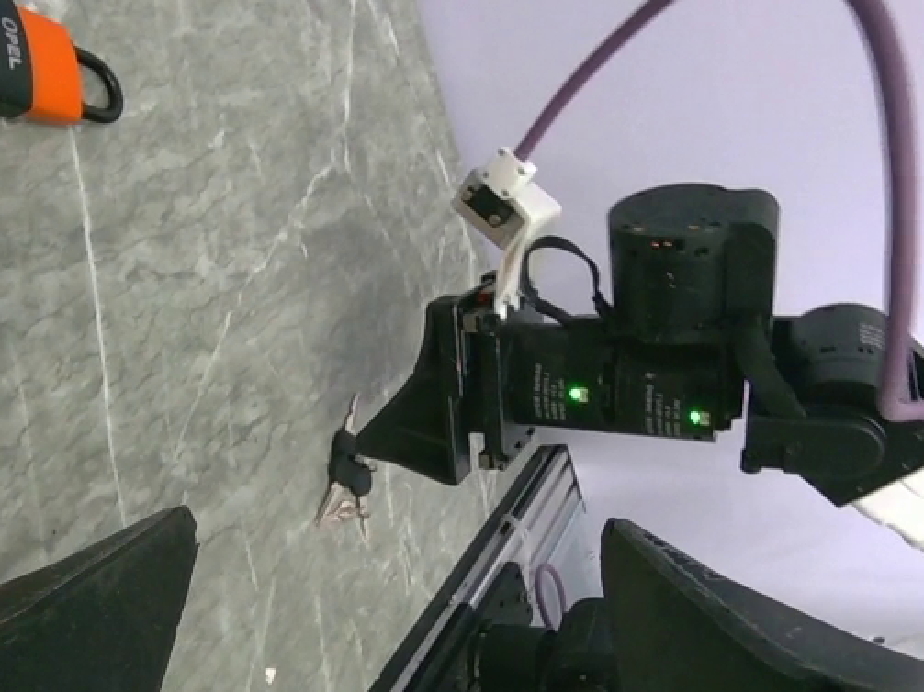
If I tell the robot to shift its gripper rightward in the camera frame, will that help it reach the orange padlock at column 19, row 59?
No
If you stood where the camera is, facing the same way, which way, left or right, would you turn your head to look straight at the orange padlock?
Left
